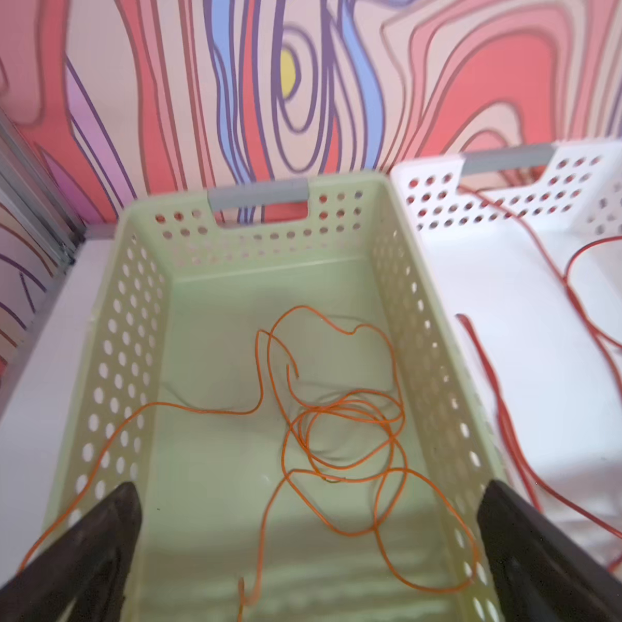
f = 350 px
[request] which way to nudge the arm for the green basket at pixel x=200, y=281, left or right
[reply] left
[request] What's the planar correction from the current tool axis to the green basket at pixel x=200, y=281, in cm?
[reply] left 9.9 cm / down 4.1 cm
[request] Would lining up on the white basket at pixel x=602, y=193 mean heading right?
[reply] yes
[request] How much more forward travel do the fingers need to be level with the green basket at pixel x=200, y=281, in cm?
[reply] 24.3 cm
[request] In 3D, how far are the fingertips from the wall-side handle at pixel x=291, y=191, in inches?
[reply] 9.0 in
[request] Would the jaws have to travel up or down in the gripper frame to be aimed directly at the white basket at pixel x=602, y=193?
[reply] up
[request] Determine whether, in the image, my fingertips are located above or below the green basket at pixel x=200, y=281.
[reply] below
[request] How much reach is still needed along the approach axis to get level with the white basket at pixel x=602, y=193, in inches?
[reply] 10.2 in
